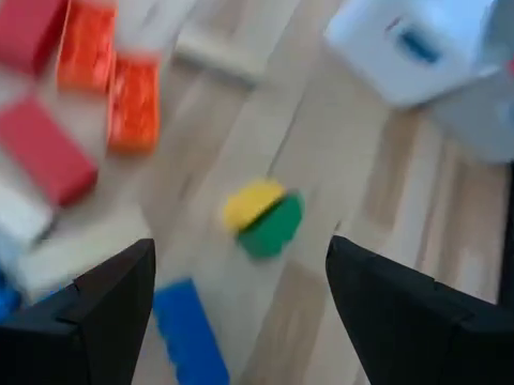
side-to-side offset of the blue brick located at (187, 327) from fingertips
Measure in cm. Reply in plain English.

Maybe 2.2 cm left.

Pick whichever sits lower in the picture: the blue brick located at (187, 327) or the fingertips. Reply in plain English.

In the picture, the blue brick located at (187, 327) appears lower than the fingertips.

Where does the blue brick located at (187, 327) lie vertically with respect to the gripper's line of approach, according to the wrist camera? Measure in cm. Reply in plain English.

Should be 8.4 cm down.

